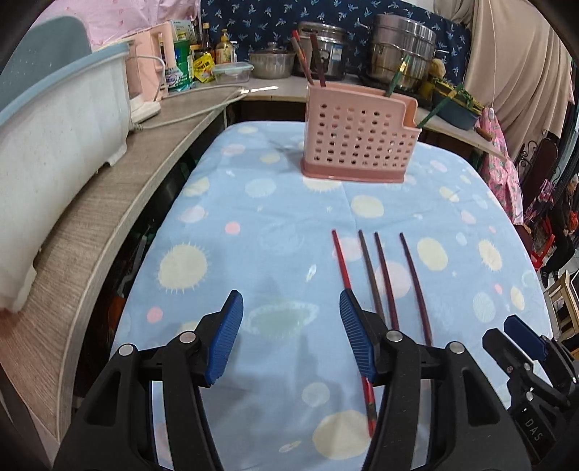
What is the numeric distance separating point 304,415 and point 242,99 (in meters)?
0.695

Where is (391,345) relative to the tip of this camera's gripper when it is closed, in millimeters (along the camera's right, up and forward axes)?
(37, -5, -63)

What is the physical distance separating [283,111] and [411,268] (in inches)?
22.53

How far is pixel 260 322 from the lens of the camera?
19.8 centimetres

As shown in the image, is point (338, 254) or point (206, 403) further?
point (338, 254)

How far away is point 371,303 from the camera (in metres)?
0.213

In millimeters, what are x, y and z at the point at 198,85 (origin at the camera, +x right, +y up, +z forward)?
(-351, 574, 660)

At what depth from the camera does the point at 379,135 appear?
28.3 cm

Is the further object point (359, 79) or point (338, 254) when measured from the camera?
point (359, 79)

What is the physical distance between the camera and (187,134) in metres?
0.309

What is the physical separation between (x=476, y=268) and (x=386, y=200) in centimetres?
18.0

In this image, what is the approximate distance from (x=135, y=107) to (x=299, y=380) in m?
0.588

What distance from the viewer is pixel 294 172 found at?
13.72 inches

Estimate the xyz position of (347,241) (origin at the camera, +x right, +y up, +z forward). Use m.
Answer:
(0.069, -0.007, 0.263)

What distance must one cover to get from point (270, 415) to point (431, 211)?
0.353 meters

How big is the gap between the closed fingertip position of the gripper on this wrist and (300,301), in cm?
8.9

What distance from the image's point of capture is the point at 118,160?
26.4 centimetres

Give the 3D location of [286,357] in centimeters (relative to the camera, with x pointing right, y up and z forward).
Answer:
(-0.4, -10.9, 17.7)

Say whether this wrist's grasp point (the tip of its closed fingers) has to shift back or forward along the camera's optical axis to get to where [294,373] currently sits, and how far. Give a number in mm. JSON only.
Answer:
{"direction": "forward", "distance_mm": 37}

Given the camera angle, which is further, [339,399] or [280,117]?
[280,117]

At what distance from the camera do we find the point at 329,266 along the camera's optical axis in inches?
9.46

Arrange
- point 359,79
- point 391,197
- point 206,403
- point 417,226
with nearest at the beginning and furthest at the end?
point 206,403, point 417,226, point 391,197, point 359,79

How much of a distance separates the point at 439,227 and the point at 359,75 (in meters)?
0.989

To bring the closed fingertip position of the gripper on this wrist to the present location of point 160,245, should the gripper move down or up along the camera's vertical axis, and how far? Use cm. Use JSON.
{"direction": "up", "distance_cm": 2.2}

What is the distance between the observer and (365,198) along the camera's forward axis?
316 millimetres

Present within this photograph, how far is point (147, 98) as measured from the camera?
43.3 cm

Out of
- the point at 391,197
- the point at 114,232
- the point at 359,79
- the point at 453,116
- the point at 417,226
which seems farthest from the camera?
the point at 359,79
